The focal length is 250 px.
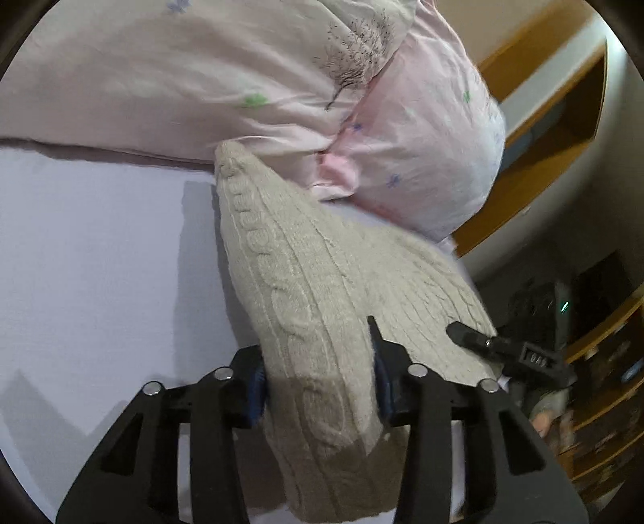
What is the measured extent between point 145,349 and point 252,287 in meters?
0.082

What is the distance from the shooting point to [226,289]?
0.545 feet

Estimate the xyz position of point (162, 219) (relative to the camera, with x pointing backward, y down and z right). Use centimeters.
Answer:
(-15.6, -3.7, -11.6)

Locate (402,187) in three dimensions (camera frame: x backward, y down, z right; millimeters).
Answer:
(-349, -123, 126)

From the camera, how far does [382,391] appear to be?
7.8cm

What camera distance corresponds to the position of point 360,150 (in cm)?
29.7

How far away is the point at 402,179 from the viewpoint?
337 millimetres

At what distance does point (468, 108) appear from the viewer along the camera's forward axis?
289 mm

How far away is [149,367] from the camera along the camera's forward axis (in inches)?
4.36

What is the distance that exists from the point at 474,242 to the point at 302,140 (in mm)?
1955

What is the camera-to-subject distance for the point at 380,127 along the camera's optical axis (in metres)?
0.285

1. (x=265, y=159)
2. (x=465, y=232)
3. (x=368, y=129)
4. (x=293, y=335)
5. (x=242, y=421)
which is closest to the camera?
(x=242, y=421)

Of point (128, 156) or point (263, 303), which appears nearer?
point (263, 303)

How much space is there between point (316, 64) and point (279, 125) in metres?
0.072

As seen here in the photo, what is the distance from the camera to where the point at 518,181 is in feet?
4.428

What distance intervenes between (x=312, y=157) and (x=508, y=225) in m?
2.027

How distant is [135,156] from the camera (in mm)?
156

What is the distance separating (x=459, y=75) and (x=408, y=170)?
0.641 feet

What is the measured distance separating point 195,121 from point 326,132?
0.486 ft

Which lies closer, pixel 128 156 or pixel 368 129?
pixel 128 156

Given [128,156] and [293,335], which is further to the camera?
[128,156]

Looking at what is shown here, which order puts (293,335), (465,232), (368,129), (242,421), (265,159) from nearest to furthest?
(242,421), (293,335), (265,159), (368,129), (465,232)

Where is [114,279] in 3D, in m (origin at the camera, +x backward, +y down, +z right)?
(-0.116, 0.006, -0.126)
